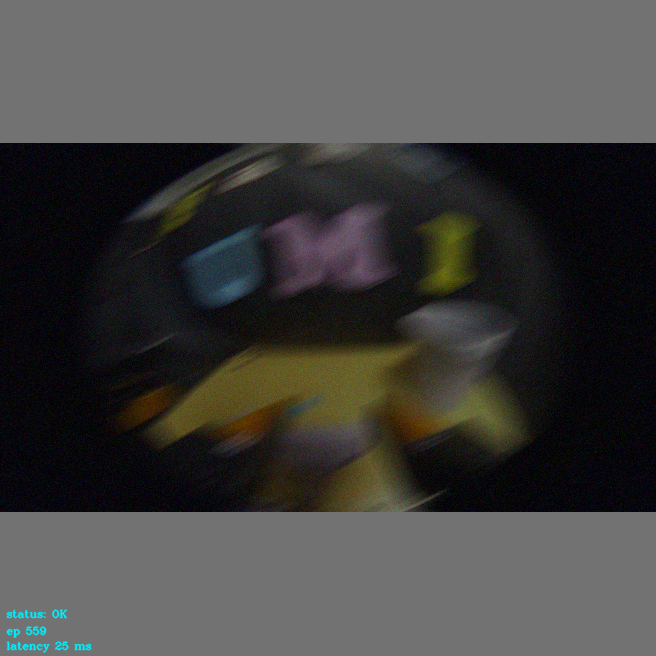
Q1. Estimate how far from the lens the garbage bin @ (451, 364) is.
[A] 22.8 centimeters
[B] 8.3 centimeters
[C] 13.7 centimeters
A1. [A] 22.8 centimeters

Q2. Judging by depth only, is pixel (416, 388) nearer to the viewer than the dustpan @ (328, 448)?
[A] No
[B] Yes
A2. [A] No

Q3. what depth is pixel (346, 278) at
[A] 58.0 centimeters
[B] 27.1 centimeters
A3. [A] 58.0 centimeters

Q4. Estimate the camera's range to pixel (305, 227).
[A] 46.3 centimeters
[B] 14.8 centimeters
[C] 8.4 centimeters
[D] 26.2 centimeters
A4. [A] 46.3 centimeters

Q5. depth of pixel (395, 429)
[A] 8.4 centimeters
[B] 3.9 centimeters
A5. [A] 8.4 centimeters

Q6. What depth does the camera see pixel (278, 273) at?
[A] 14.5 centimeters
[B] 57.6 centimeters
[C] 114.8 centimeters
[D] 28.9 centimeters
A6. [B] 57.6 centimeters

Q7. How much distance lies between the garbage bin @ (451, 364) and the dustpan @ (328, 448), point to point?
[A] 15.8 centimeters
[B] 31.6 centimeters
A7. [B] 31.6 centimeters

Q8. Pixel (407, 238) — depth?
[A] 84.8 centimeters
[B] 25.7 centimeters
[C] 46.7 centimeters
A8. [C] 46.7 centimeters

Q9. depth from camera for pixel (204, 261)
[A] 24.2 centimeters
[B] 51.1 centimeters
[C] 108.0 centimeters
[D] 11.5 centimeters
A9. [B] 51.1 centimeters

